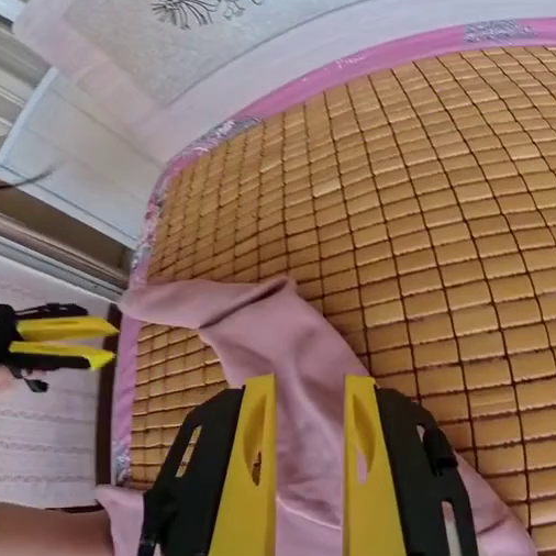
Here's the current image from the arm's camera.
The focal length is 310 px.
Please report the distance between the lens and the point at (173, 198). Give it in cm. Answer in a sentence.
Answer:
The estimated depth of the point at (173, 198) from the camera is 61 centimetres.
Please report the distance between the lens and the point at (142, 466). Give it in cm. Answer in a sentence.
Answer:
The estimated depth of the point at (142, 466) from the camera is 34 centimetres.
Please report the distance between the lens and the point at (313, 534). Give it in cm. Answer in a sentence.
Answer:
The estimated depth of the point at (313, 534) from the camera is 19 centimetres.
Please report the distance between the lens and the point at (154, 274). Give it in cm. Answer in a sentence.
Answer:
The estimated depth of the point at (154, 274) from the camera is 52 centimetres.
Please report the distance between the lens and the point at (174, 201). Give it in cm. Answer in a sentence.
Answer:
The estimated depth of the point at (174, 201) from the camera is 60 centimetres.
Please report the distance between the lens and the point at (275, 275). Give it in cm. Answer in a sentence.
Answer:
The estimated depth of the point at (275, 275) from the camera is 36 centimetres.
